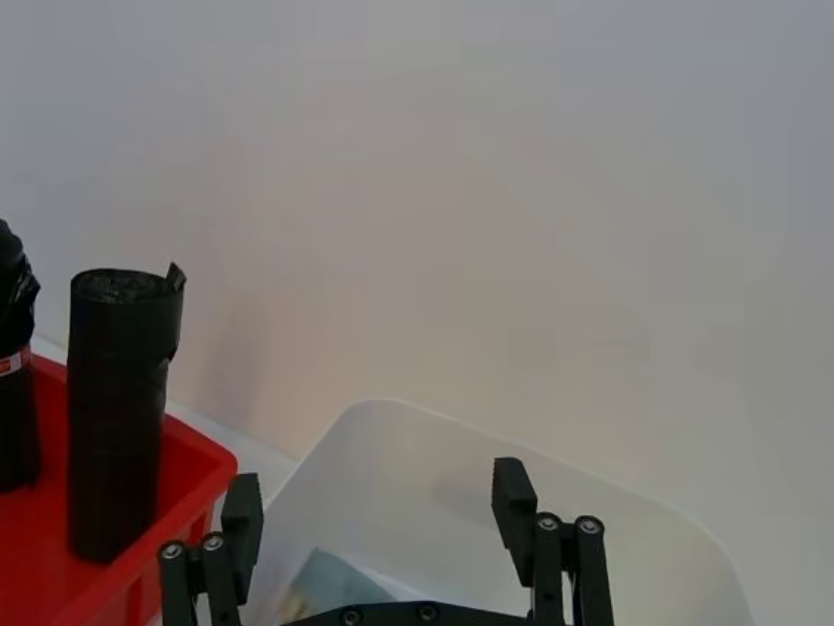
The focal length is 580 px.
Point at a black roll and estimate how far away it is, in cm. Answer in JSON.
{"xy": [124, 310], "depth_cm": 25.4}
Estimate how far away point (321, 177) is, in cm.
35.2
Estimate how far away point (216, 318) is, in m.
0.418
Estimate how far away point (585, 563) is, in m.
0.133
